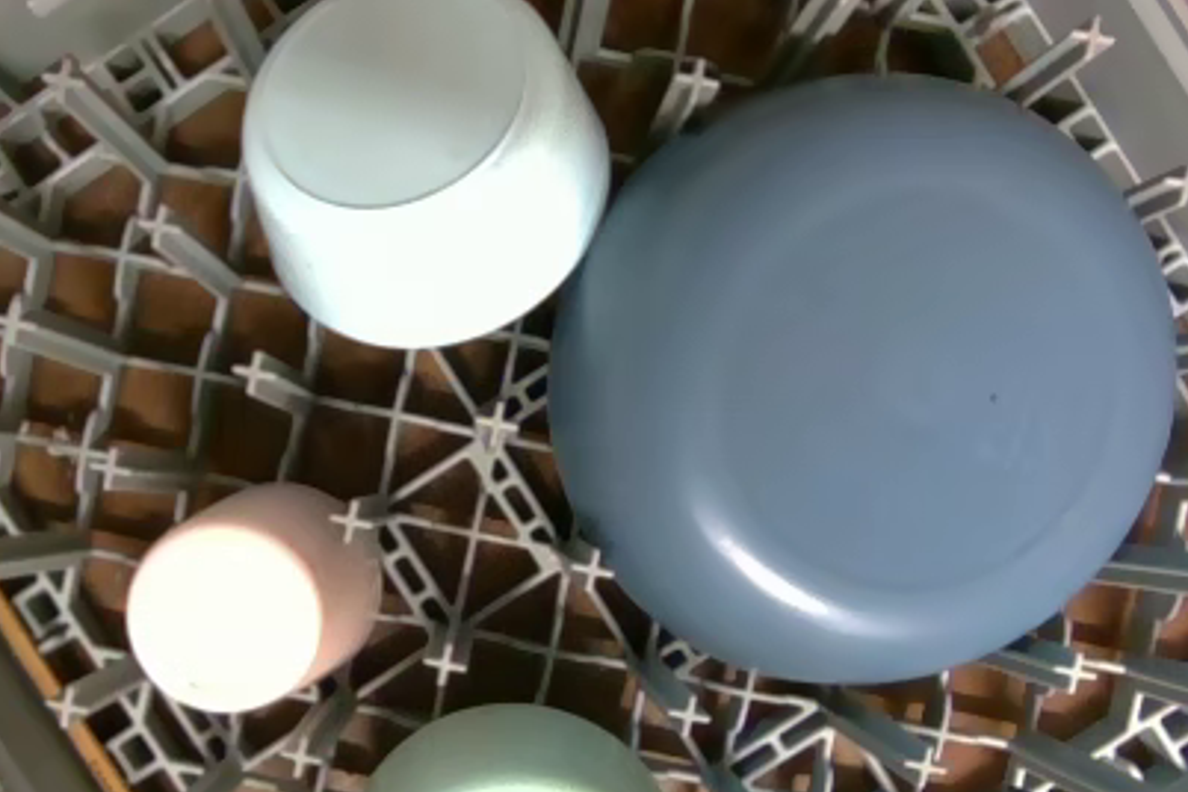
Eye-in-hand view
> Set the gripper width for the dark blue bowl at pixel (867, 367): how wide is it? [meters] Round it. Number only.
0.19
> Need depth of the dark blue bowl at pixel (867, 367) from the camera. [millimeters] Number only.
273
